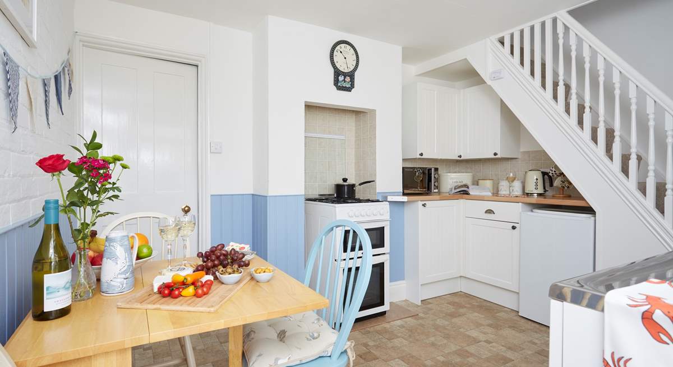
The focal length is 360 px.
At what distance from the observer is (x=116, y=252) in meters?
1.17

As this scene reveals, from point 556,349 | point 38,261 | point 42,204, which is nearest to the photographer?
point 556,349

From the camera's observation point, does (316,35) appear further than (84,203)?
Yes

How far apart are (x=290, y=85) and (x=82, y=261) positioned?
86.8 inches

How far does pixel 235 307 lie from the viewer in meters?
1.06

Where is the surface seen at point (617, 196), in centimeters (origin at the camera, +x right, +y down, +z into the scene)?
(193, 9, 249)

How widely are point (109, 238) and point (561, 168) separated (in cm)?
299

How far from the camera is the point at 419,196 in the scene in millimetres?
3377

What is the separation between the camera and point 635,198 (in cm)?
242

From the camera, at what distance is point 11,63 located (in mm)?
1098

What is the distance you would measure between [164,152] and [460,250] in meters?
2.87

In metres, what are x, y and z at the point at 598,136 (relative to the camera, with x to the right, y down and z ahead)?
(1.92, -0.34, 2.65)

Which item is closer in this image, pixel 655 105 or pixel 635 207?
pixel 635 207

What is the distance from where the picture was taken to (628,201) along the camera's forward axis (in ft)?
7.98

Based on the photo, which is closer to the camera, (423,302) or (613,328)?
(613,328)

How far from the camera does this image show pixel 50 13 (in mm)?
1749

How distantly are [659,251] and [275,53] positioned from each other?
304cm

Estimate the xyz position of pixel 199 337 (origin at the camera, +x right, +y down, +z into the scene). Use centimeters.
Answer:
(-100, 113, 264)

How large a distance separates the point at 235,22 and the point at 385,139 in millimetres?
1674

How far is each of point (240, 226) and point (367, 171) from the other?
1311 mm

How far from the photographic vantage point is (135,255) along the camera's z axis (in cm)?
134

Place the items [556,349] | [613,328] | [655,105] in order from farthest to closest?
[655,105], [556,349], [613,328]

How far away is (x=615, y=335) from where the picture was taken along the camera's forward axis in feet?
1.89
